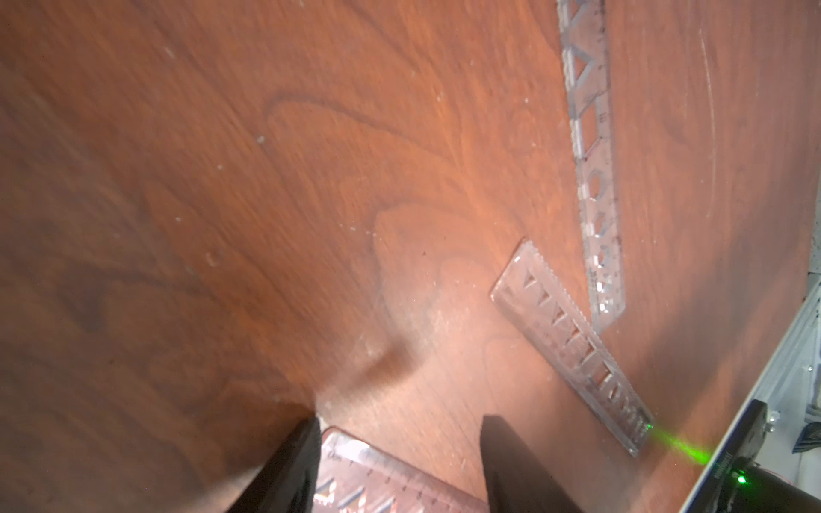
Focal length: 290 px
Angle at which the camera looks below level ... 61°
